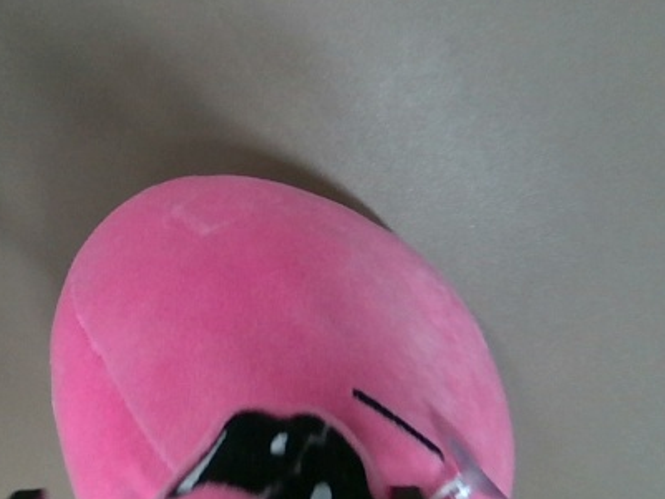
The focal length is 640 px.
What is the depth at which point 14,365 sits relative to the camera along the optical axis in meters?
0.295

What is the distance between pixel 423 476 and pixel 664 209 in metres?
0.193

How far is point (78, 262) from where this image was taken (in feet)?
0.713

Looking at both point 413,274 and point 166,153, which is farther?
point 166,153

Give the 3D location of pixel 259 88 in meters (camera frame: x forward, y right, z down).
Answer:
(0.270, -0.031, -0.067)

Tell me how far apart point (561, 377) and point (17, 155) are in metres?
0.271

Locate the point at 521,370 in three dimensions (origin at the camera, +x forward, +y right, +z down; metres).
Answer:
(0.315, 0.089, 0.058)

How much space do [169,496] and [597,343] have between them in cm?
24.3

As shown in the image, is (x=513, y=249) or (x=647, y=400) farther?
(x=647, y=400)

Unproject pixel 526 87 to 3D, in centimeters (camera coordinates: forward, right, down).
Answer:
(27.9, 8.0, -6.7)

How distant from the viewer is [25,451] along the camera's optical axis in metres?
0.308

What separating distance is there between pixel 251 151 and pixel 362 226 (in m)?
0.075

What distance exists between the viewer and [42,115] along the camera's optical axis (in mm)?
265

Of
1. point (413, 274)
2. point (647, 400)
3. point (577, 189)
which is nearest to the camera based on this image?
point (413, 274)

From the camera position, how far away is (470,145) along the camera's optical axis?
0.930 feet

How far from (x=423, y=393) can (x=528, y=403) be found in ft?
0.511

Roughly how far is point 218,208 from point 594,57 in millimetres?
174

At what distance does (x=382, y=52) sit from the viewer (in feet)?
0.886

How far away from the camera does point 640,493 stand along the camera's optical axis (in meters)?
0.339

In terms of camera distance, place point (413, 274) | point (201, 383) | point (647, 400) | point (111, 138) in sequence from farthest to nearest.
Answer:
point (647, 400)
point (111, 138)
point (413, 274)
point (201, 383)

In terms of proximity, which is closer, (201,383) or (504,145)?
(201,383)

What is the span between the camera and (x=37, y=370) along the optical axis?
0.973 feet

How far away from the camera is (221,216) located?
0.657 feet
